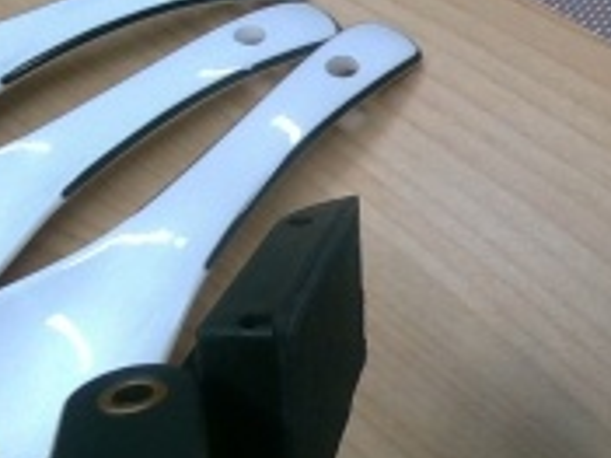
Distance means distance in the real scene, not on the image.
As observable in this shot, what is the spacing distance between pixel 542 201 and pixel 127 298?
78 mm

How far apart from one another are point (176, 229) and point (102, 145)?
2.7cm

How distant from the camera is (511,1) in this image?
6.80 inches

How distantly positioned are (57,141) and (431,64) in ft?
0.254

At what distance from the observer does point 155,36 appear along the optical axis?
0.184 metres

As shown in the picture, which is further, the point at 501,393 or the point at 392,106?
the point at 392,106

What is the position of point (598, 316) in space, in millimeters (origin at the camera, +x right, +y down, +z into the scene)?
(53, 16, 130)

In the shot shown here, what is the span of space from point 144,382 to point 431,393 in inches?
2.74

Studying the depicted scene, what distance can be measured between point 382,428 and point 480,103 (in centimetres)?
7.2

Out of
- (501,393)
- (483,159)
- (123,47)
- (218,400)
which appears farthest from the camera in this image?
(123,47)

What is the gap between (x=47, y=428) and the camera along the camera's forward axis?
10.8 centimetres

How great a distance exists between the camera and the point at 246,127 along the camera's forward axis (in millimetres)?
152

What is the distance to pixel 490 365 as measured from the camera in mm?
131

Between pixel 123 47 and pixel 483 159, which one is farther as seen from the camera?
pixel 123 47

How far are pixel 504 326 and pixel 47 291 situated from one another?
79 millimetres

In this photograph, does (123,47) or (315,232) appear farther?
(123,47)

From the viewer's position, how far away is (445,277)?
0.463 ft

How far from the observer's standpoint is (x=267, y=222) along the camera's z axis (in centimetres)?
15.4

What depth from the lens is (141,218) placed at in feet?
0.476

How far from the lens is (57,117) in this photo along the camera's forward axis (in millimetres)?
178

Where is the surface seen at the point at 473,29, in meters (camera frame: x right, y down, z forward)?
(0.038, -0.046, 0.170)

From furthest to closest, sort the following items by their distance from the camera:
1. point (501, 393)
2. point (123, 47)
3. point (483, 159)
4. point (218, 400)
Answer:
point (123, 47)
point (483, 159)
point (501, 393)
point (218, 400)

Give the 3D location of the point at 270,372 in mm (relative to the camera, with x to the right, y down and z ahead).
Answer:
(-3, 13, 71)
